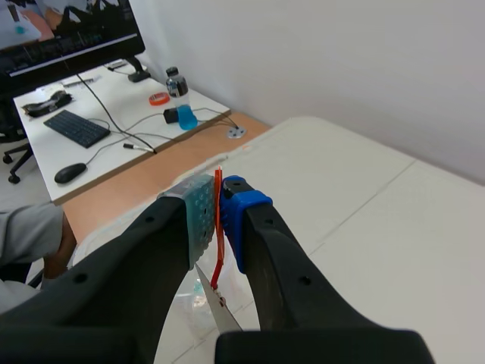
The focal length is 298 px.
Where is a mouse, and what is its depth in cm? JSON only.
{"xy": [69, 172], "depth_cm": 98.5}
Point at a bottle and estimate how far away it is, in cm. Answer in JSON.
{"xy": [175, 82], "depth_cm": 100.1}
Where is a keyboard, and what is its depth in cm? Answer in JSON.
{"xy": [79, 126], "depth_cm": 124.2}
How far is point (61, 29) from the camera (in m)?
1.166
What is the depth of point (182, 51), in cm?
128.8
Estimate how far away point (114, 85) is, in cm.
157.7
